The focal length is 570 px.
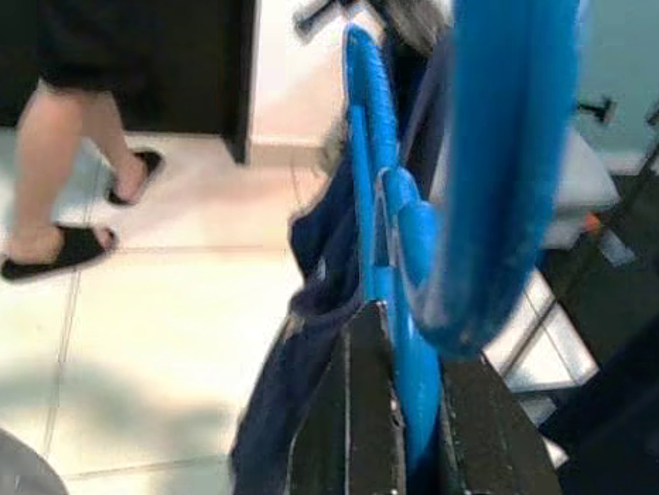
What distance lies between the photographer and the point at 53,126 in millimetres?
1034

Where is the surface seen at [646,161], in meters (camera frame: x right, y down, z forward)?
(0.378, -0.102, 0.686)

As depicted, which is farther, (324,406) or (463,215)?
(324,406)

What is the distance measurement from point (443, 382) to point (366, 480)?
0.02m

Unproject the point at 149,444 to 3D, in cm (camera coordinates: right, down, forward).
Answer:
(-28.9, 31.6, 95.1)

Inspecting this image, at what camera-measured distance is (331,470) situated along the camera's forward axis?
0.219 feet

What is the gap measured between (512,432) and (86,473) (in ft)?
3.28

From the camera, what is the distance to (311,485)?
6.7 cm

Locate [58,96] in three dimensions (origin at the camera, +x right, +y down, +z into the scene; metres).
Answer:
(-0.464, -0.258, 1.018)

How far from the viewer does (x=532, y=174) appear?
4.7cm

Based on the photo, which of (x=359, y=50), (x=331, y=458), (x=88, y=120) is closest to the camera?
(x=331, y=458)

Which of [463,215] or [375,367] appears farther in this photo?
[375,367]

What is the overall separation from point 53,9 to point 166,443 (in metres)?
0.71

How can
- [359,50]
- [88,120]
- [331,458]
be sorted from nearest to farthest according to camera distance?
1. [331,458]
2. [359,50]
3. [88,120]

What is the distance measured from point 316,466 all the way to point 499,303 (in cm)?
3.1

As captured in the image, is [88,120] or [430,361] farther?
[88,120]

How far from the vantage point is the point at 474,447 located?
0.07 meters

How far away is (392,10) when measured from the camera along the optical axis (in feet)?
0.91

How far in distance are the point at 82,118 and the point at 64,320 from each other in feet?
1.22

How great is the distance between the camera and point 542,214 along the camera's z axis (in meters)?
0.05

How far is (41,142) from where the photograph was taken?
1.04 meters

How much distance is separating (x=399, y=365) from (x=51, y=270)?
1.23m

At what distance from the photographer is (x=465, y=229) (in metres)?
0.05
